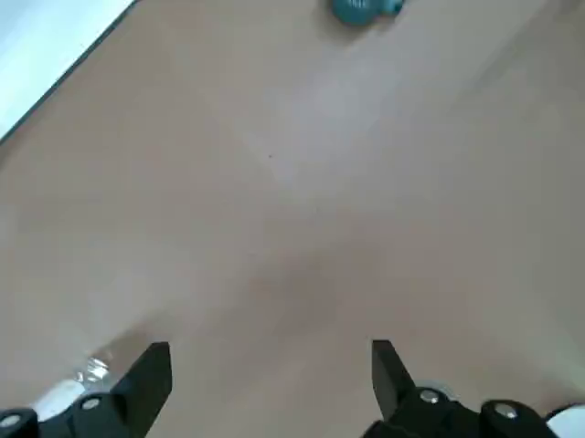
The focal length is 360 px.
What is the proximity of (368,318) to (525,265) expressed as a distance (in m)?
0.26

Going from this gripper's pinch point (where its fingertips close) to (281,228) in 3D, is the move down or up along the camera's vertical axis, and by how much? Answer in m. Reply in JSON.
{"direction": "up", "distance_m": 0.042}

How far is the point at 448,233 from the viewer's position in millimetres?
548

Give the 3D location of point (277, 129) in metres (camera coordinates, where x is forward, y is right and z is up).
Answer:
(0.535, -0.025, 0.138)

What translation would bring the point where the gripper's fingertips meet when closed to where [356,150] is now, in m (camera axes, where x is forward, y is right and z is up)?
(0.379, 0.104, 0.161)

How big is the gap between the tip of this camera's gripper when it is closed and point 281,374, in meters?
0.48

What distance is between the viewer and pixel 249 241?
56.2 cm

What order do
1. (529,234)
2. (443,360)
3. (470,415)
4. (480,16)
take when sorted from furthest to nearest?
(443,360), (529,234), (480,16), (470,415)

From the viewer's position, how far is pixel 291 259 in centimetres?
56.4

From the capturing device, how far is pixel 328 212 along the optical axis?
55.1cm

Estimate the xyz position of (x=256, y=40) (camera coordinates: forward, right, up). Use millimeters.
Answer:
(517, -55, 265)

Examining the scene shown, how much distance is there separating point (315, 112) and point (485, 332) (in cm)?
44.4

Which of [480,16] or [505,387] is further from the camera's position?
[505,387]

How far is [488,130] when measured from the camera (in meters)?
0.52

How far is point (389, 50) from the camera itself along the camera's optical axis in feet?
1.68

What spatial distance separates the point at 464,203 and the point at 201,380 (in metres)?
0.52

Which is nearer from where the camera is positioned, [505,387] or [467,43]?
[467,43]

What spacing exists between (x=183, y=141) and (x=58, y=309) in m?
0.36

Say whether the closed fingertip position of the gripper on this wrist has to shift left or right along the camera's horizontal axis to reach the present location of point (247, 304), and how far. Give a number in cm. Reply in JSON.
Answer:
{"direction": "left", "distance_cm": 6.7}

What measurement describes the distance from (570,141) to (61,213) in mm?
793

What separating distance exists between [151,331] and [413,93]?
564mm

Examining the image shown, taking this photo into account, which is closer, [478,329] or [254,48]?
[254,48]

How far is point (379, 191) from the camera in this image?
54.3 cm

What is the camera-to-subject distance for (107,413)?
93mm

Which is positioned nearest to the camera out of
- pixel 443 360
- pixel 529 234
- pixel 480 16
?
pixel 480 16

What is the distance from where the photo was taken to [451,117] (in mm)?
522

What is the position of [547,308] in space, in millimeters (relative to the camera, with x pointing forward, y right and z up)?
(558, 405, -141)
